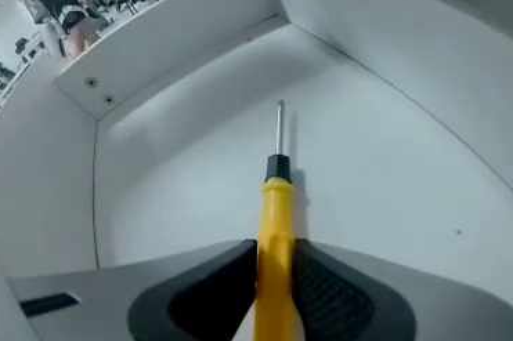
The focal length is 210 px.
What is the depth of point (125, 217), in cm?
14.4
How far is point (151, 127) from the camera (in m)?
0.193
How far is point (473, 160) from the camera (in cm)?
11.3
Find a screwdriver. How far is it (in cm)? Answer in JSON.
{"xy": [275, 218], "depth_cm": 10.8}
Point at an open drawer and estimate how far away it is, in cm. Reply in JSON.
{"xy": [432, 192], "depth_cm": 11.1}
